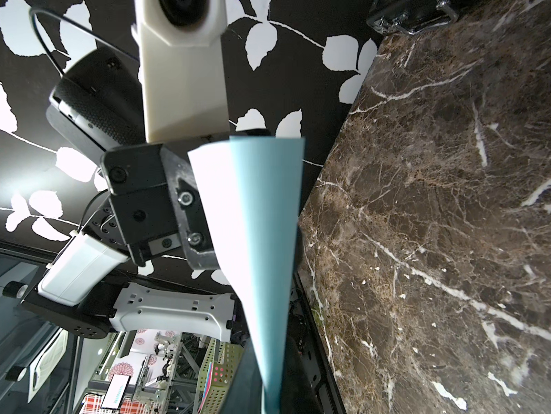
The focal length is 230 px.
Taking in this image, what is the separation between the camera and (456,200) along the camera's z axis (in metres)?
0.262

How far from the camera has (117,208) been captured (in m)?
0.119

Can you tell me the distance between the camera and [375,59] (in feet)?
1.717

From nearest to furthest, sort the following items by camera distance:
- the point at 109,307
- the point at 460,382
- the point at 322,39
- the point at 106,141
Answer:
1. the point at 106,141
2. the point at 460,382
3. the point at 109,307
4. the point at 322,39

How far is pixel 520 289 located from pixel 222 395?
0.817 feet

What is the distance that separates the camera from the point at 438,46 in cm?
36.1

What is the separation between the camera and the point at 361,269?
1.192ft

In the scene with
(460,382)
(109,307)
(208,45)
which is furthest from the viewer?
(109,307)

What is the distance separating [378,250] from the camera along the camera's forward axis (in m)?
0.344

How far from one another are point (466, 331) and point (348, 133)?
1.340ft

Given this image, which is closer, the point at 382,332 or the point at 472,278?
the point at 472,278

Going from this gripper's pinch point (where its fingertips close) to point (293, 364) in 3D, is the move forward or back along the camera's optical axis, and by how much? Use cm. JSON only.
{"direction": "back", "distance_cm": 2.7}

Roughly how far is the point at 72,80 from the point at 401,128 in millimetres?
407

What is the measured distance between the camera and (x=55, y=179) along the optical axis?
57.2 cm

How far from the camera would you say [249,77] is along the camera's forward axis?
0.558 m

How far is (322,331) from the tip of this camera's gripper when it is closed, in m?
0.354

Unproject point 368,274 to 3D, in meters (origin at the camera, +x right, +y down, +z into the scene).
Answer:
(0.136, 0.094, 0.347)

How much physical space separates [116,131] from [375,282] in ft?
1.113

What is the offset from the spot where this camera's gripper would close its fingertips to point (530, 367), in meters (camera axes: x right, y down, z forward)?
(0.190, 0.057, 0.080)

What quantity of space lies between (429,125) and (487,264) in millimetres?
191

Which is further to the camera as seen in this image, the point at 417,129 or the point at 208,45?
the point at 417,129

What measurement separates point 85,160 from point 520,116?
2.589ft

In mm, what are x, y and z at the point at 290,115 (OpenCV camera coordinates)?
(37, -218, 602)

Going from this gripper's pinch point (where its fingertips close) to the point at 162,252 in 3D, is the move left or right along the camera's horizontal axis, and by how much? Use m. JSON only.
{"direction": "left", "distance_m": 0.062}

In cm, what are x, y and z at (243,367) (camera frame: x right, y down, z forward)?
(-0.9, 4.2, 6.3)

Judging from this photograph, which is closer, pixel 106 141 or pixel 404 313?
pixel 106 141

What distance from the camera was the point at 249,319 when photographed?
2.39 inches
